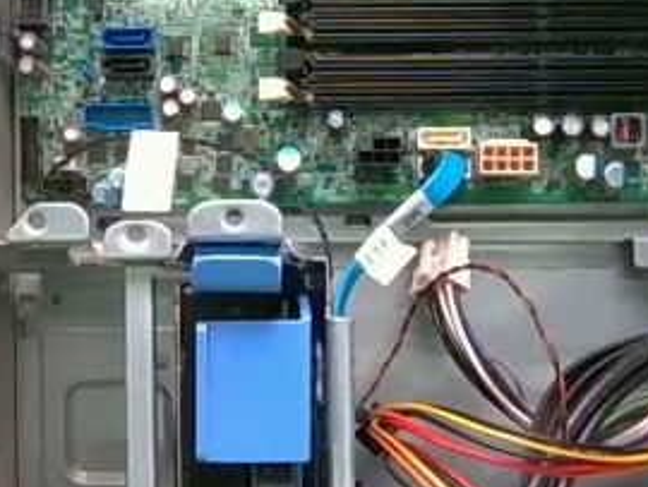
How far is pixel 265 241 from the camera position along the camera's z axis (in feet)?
0.569

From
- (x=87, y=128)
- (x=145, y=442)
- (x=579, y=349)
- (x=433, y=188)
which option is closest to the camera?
(x=145, y=442)

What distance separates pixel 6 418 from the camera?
0.303 metres

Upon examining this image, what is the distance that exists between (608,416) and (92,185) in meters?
0.177

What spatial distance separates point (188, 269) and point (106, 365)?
6.22 inches

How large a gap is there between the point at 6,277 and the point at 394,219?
0.131 metres

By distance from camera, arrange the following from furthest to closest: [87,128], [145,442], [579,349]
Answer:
[579,349]
[87,128]
[145,442]

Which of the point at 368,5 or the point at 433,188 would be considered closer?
the point at 433,188

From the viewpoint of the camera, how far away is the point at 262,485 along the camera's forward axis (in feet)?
0.579

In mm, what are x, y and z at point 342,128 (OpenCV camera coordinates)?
(5, -37, 314)

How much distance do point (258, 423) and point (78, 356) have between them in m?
0.168

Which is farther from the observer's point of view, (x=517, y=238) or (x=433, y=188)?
(x=517, y=238)

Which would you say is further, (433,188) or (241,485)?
(433,188)

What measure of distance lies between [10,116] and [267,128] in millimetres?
85

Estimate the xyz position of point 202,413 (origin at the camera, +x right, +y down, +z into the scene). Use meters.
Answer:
(-0.022, 0.031, 0.171)

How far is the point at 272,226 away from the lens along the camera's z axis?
0.172 meters

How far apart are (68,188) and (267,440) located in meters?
0.161

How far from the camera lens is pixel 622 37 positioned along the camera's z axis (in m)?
0.317

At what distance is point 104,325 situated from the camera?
323mm

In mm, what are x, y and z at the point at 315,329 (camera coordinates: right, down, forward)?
(-2, 17, 184)

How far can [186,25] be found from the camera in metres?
0.314

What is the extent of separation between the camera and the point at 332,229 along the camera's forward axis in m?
0.322

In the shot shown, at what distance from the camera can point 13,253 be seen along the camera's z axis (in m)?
0.184
